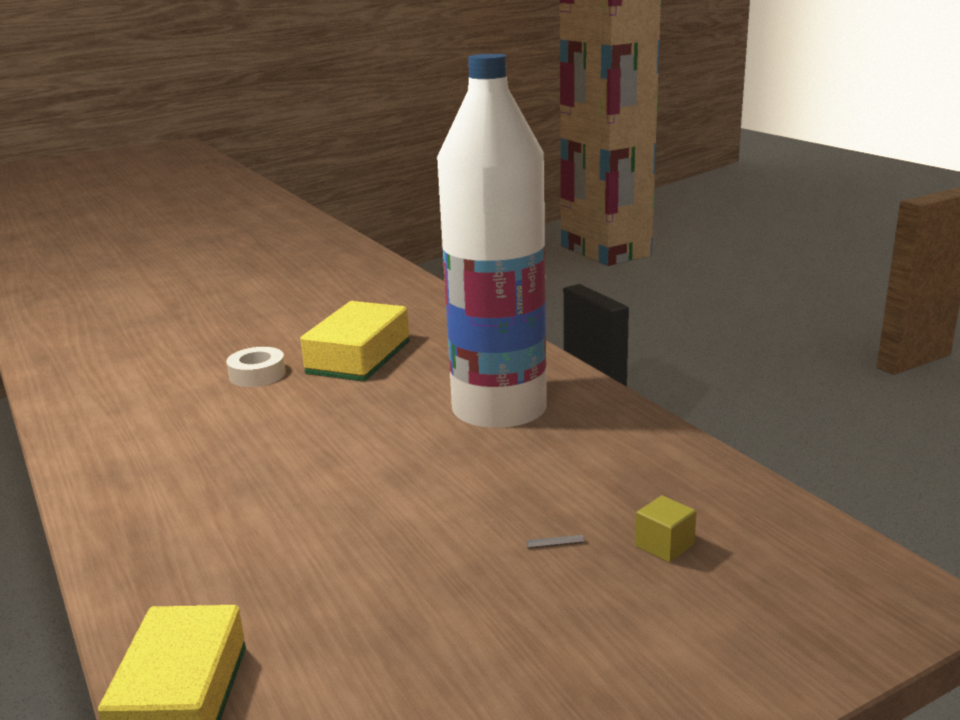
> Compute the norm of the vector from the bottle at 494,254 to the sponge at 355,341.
214 mm
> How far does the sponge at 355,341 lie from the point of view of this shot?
935 mm
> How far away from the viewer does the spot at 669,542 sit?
650 mm
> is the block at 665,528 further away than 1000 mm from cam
no
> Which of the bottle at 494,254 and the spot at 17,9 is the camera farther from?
the spot at 17,9
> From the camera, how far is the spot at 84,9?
2827 mm
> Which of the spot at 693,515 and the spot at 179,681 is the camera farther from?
the spot at 693,515
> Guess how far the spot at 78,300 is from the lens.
1200 mm
